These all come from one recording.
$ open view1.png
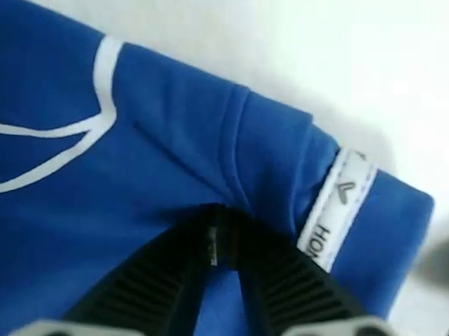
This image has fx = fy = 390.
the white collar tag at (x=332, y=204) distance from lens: 11 cm
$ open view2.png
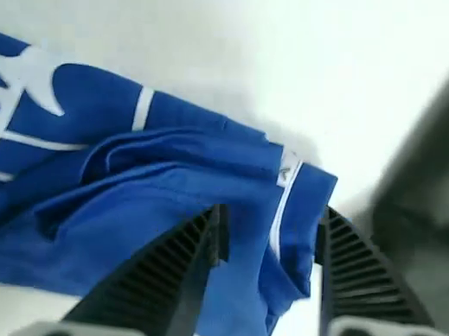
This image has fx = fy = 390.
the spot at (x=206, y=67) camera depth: 17 cm
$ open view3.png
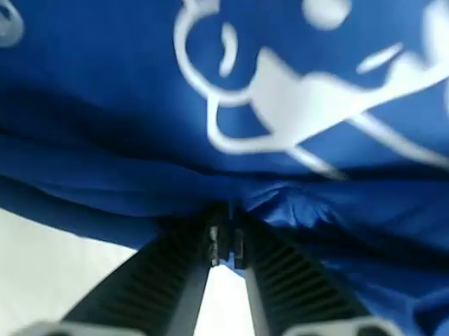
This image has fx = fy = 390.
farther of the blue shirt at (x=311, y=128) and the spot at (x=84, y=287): the spot at (x=84, y=287)
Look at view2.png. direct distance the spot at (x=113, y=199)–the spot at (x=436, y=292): 15 cm
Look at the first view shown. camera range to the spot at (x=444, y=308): 13 cm
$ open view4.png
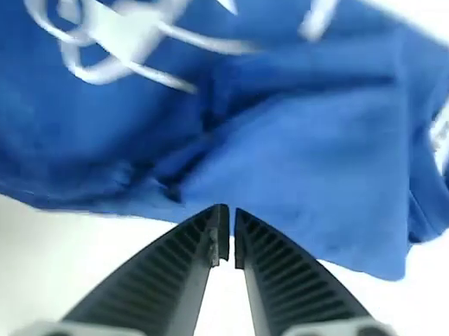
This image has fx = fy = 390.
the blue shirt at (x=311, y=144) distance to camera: 16 cm
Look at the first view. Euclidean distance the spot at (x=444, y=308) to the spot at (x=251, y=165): 8 cm
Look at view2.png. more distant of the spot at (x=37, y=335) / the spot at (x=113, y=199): the spot at (x=113, y=199)
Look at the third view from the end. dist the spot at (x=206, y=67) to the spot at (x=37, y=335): 13 cm
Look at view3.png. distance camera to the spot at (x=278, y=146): 12 cm
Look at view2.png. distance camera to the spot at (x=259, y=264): 17 cm
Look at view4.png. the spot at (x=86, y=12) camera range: 16 cm
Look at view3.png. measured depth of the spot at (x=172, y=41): 10 cm
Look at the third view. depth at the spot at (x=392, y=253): 12 cm
